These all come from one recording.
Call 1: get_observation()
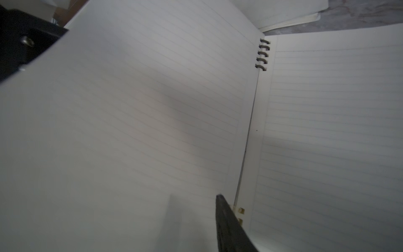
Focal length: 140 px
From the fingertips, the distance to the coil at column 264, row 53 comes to 20.7 centimeters.
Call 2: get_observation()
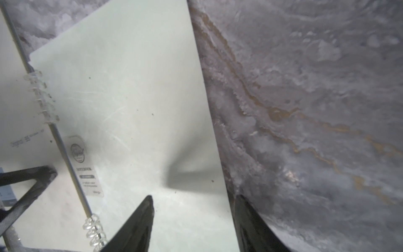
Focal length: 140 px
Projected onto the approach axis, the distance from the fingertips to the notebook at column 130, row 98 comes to 3.9 centimeters.
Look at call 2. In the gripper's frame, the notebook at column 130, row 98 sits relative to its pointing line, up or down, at 5.7 centimeters up.
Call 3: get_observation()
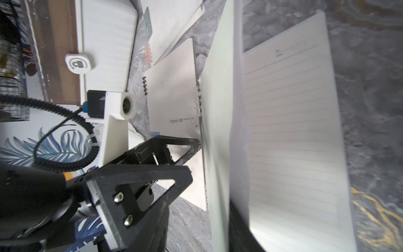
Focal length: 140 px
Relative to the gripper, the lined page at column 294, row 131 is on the right.
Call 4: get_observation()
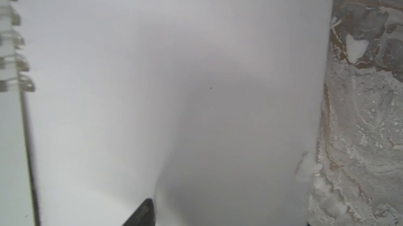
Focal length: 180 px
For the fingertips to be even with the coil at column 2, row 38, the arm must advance 2.4 centimeters.
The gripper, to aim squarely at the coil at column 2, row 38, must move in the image up.
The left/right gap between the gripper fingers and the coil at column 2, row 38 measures 10.0 centimeters to the left.
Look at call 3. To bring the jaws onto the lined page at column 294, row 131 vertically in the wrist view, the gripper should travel 2.2 centimeters up.
